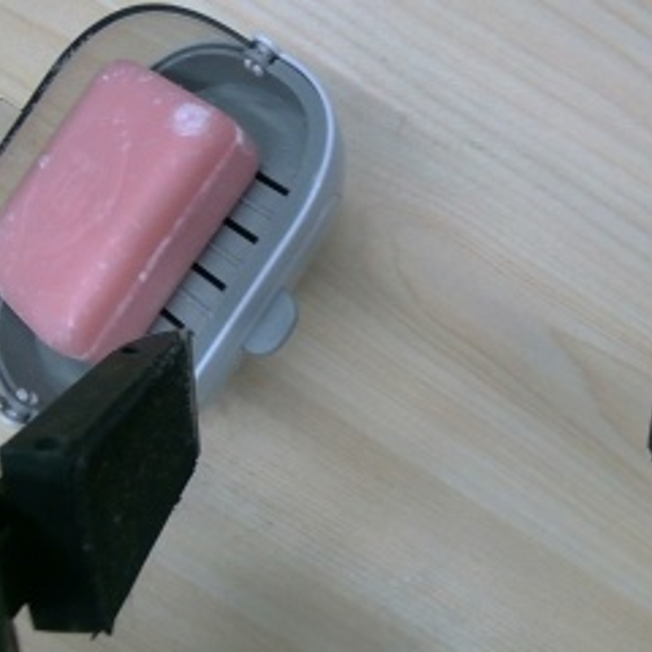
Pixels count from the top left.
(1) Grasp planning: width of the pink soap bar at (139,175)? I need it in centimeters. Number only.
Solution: 5
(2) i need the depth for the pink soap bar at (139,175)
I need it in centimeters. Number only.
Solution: 16
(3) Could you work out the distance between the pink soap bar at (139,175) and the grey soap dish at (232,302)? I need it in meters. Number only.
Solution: 0.04
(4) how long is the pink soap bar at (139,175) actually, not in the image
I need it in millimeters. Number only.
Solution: 75
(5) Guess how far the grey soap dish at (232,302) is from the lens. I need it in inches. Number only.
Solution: 6
